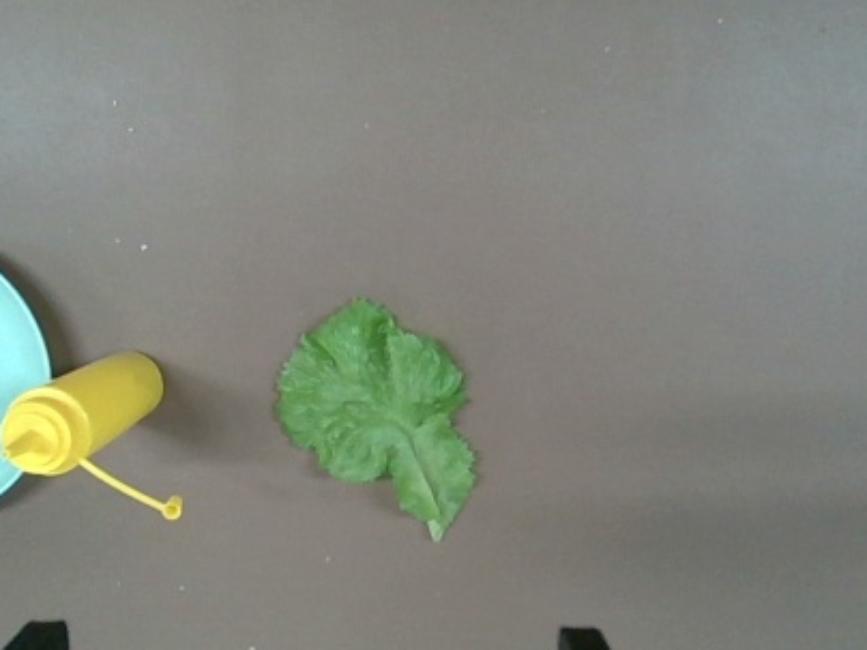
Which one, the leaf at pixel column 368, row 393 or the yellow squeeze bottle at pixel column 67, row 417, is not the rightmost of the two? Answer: The yellow squeeze bottle.
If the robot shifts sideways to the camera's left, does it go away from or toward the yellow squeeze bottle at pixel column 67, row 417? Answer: Toward.
